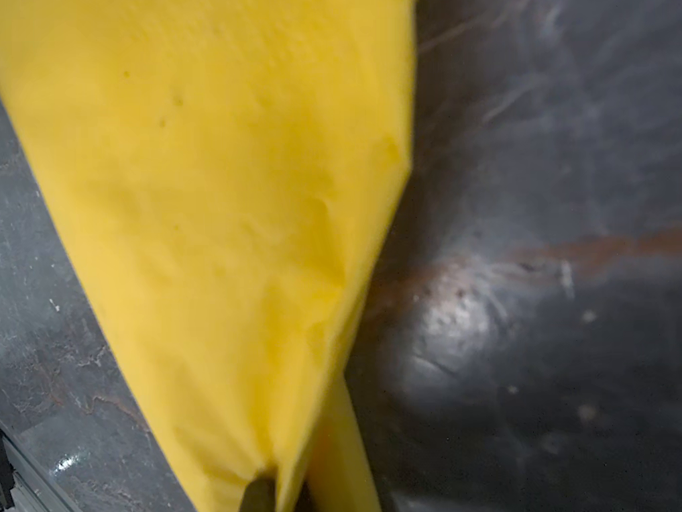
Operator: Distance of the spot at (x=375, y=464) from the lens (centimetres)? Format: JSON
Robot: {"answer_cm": 8.7}
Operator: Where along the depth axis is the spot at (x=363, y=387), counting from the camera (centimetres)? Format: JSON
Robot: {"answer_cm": 8.4}
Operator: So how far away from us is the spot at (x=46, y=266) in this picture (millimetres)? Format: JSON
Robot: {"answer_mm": 159}
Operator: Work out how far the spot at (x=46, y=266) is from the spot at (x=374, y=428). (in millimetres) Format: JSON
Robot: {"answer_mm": 143}
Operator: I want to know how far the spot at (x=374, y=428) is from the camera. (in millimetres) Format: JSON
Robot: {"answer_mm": 85}
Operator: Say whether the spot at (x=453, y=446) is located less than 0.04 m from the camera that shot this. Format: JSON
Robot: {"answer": false}
